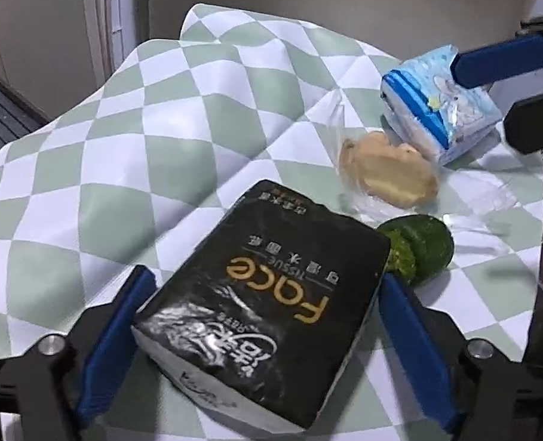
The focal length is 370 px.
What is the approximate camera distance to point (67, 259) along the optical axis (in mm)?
114

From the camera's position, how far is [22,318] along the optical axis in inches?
3.94

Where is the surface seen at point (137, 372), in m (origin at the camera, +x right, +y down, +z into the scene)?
(-0.042, 0.049, 0.104)

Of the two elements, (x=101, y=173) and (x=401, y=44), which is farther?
(x=401, y=44)

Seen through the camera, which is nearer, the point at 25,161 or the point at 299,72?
the point at 25,161

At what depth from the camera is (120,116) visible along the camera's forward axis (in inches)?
6.60

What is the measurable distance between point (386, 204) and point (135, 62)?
0.179 metres

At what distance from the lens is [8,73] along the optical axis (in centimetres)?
66.0

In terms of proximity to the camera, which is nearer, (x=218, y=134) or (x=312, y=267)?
(x=312, y=267)

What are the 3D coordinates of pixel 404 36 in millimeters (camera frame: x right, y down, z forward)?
(120, -161, 282)

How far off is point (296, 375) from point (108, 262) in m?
0.076

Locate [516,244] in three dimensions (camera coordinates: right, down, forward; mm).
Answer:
(114, 15, 144)

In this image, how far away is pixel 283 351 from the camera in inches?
3.51

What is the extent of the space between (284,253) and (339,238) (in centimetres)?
2.0

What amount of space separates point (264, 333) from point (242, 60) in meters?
0.153

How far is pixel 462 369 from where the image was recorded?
7.2cm

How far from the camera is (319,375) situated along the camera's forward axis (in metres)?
0.088

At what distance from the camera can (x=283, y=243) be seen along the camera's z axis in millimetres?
113

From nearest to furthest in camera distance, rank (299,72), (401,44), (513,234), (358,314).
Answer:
(358,314) → (513,234) → (299,72) → (401,44)

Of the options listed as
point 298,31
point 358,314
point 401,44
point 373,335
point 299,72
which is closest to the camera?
point 358,314

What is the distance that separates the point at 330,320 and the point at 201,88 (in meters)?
0.131

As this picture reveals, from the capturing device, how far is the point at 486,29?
23.5 centimetres

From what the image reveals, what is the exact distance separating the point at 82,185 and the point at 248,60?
114mm
